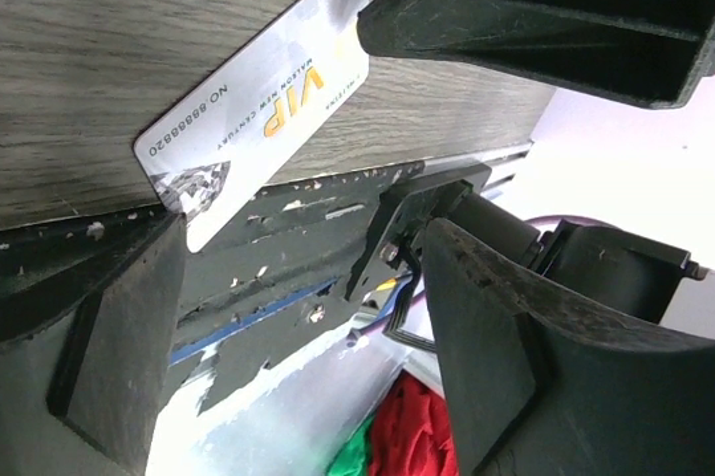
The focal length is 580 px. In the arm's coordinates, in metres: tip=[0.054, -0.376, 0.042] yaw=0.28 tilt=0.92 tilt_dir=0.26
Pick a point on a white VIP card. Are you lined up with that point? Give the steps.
White VIP card: at (222, 141)
Where the gripper would land if it went straight down: (223, 179)
Error right in the picture ~ 0.002 m
Error up in the picture ~ 0.014 m
Picture right, in the arm's axes = (cos(yaw), sin(yaw)) = (cos(0.28), sin(0.28)) = (0.961, 0.276)
Picture up, in the arm's axes = (-sin(yaw), cos(yaw)) = (-0.276, 0.961)
Move = error right * picture right + error up * picture up = 0.002 * (0.961, 0.276) + 0.014 * (-0.276, 0.961) = (-0.002, 0.014) m
New position = tip + move = (0.054, -0.376) + (-0.002, 0.014) = (0.052, -0.362) m
Length of the move = sqrt((-0.002)**2 + 0.014**2) = 0.014 m
Lined up (within 0.02 m)? 0.014 < 0.02, so yes
